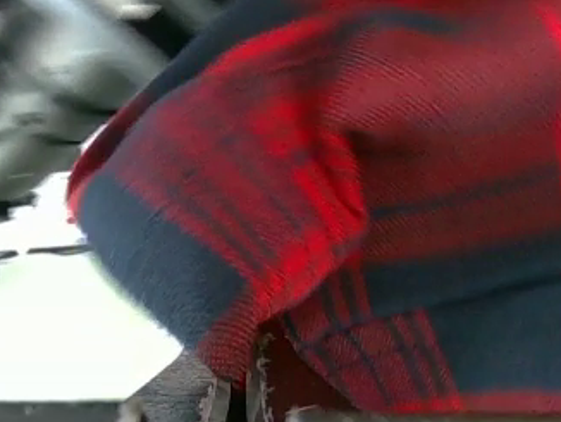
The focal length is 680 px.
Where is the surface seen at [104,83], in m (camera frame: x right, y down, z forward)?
(-0.057, -0.042, 0.211)

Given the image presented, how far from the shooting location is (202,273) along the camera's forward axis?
0.115 m

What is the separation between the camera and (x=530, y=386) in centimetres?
16.1

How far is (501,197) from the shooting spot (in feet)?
0.531

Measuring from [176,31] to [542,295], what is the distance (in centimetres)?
12.3

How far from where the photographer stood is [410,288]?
6.18 inches

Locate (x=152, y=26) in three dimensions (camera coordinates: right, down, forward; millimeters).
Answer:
(-38, -55, 191)

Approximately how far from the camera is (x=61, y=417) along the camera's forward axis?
32mm

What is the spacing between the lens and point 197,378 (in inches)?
3.38

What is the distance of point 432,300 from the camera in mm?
158

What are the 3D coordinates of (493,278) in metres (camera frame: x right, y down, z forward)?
(0.051, 0.015, 0.161)

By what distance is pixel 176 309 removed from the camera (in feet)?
0.368

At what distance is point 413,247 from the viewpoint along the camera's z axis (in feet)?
0.516
